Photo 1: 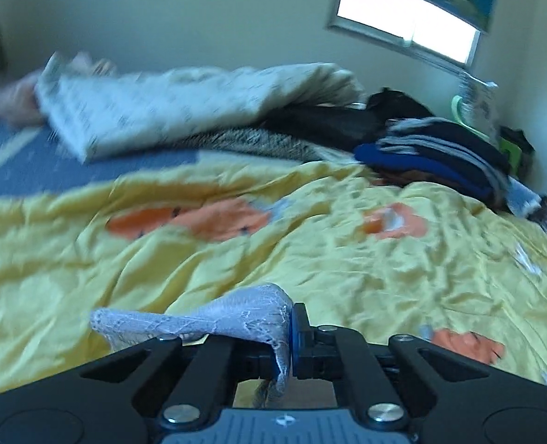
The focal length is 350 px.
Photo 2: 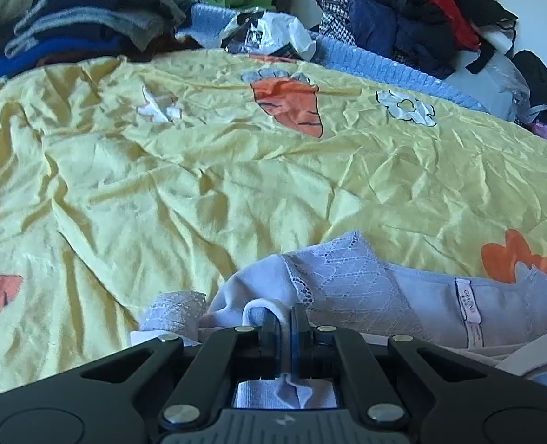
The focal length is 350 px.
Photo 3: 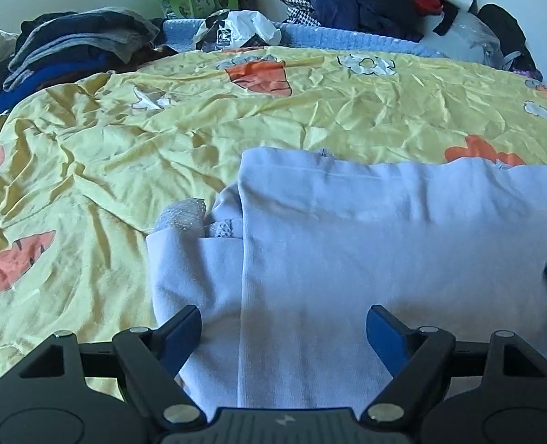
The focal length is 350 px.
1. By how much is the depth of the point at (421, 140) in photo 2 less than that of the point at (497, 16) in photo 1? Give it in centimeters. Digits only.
141.7
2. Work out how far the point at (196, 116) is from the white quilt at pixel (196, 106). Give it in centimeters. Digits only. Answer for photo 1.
4.4
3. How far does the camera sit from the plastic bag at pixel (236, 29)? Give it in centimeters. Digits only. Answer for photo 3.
63.9
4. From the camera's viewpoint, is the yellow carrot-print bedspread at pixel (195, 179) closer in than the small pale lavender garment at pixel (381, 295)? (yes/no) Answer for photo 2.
No.
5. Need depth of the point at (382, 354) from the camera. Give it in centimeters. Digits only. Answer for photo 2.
8.5
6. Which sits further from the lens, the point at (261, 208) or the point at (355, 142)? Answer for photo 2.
point at (355, 142)
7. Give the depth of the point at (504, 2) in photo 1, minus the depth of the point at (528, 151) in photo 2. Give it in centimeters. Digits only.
131.3
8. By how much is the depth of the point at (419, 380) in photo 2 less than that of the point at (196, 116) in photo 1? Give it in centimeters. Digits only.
59.9
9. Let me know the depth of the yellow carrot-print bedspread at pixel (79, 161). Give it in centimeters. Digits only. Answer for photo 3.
30.1
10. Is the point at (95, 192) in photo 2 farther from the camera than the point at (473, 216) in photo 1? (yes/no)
No.
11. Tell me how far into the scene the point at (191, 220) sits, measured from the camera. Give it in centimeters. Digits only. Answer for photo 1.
36.1
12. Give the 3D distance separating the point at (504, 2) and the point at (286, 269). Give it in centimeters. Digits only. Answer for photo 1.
278.6
